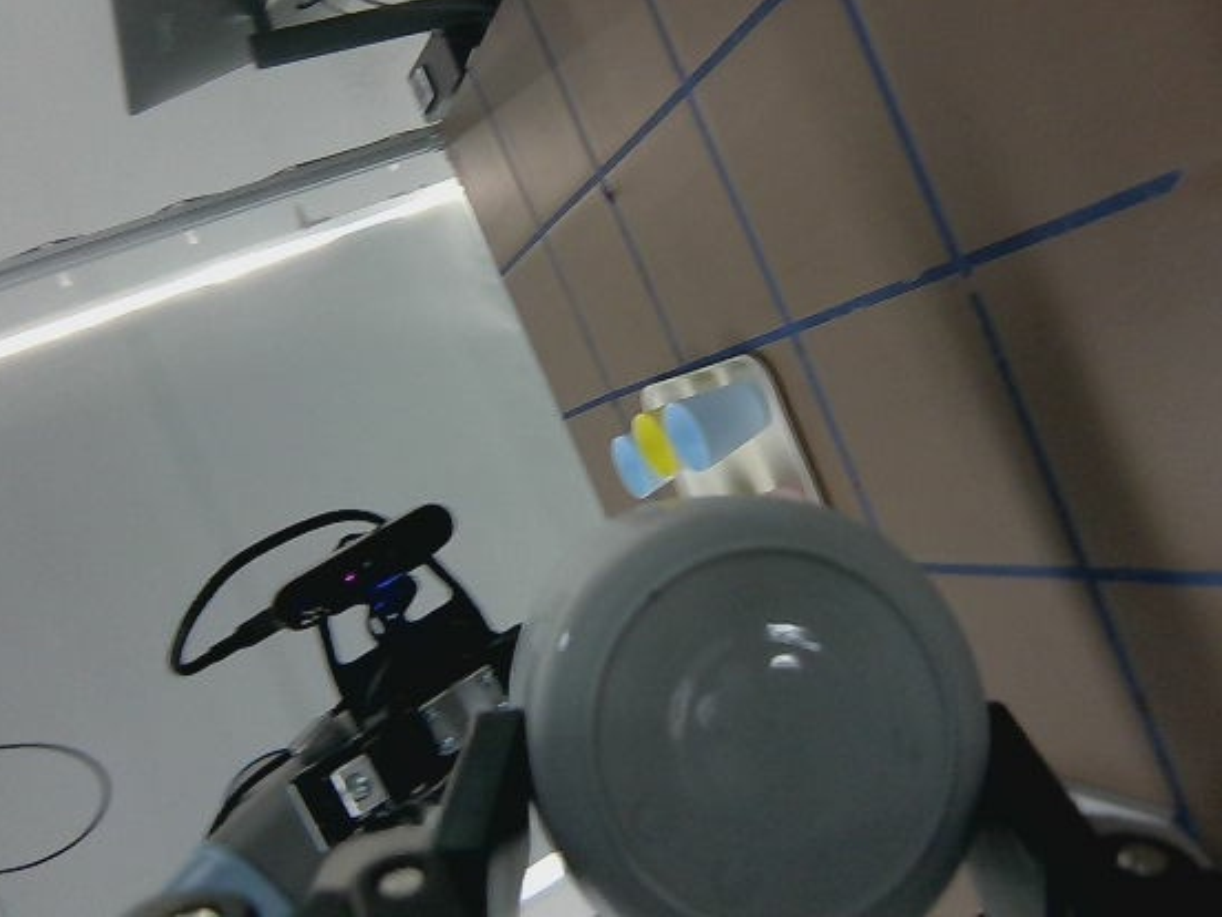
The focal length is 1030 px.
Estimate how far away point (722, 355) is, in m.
0.921
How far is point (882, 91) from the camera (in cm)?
66.2
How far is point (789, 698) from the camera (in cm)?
13.9
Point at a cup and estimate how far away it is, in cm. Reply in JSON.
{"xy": [709, 424], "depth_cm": 88.7}
